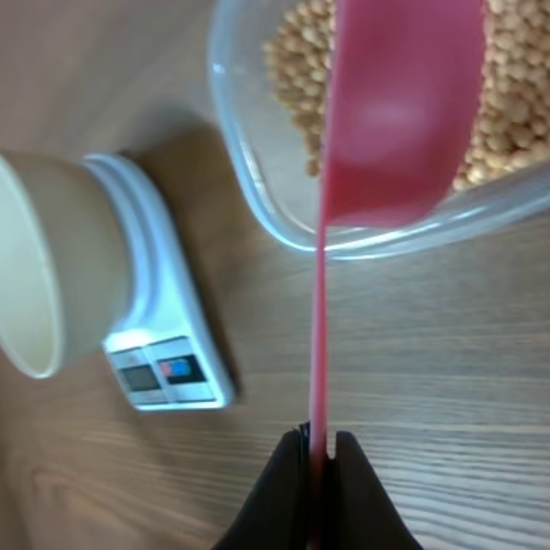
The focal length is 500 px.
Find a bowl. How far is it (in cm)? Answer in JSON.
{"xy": [42, 242], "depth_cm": 29.1}
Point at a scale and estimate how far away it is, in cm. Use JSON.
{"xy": [161, 350], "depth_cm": 39.8}
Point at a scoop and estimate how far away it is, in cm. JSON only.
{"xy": [405, 84], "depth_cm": 10.0}
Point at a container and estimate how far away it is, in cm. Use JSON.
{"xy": [262, 138], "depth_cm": 21.2}
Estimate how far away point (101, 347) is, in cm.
52.4
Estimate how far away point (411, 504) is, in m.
0.29
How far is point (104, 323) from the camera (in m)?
0.35
